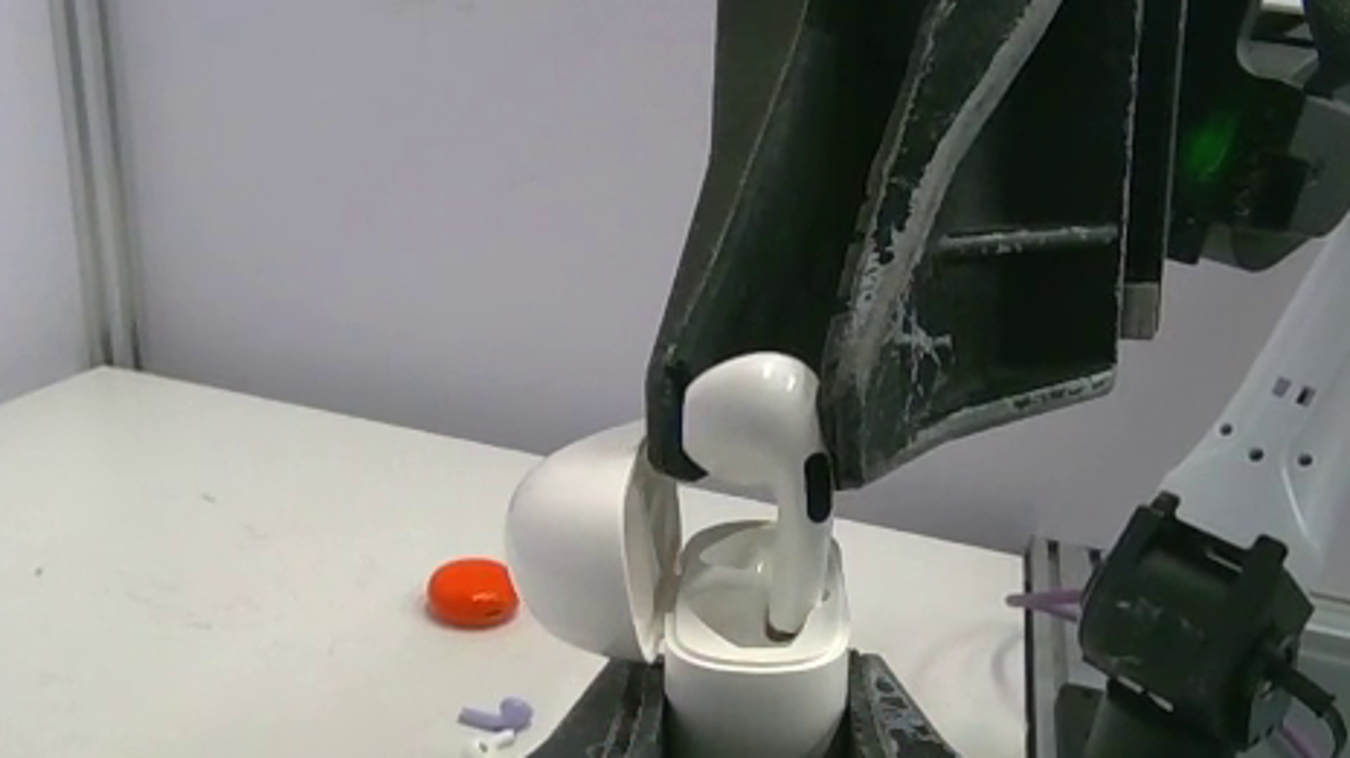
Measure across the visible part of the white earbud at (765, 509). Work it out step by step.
Physical size ≈ 3.1 cm
Endpoints: (740, 355), (787, 636)
Size in the image = √((787 − 740)² + (636 − 355)²) = 285 px
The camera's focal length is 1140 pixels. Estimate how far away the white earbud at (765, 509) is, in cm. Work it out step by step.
Depth = focal length × physical size / size in the image = 1140 × 3.1 / 285 = 12.4 cm
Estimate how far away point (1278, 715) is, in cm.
48.9
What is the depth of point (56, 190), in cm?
81.1
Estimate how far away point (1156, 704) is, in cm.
48.3
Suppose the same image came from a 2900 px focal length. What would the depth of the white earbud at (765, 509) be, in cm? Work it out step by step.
Depth = focal length × physical size / size in the image = 2900 × 3.1 / 285 = 31.5 cm
